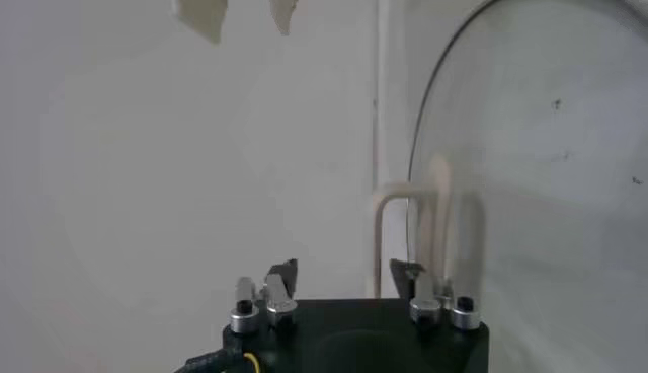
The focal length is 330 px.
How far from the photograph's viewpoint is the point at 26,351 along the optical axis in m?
0.61

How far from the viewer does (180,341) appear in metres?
0.61

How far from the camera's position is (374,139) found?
0.56 m

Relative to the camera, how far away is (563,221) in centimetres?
13.7

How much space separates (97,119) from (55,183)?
0.14 meters

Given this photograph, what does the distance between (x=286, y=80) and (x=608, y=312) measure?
505 millimetres

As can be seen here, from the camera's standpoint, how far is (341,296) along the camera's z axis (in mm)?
605

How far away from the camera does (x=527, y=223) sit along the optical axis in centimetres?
16.1

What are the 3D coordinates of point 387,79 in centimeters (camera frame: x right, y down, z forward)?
(8.3, -15.2, 45.9)

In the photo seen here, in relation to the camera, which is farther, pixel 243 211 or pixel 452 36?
pixel 243 211

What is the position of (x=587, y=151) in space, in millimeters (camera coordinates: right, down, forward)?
(99, -14, 125)

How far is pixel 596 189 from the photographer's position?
12.1cm

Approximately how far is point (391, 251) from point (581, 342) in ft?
1.09

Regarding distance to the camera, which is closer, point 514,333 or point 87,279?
point 514,333

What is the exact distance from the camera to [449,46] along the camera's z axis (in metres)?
0.24

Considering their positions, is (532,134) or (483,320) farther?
(483,320)

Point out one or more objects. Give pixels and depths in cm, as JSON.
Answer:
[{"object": "handle", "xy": [411, 228], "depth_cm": 36.0}]

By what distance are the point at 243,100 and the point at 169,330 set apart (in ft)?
1.44
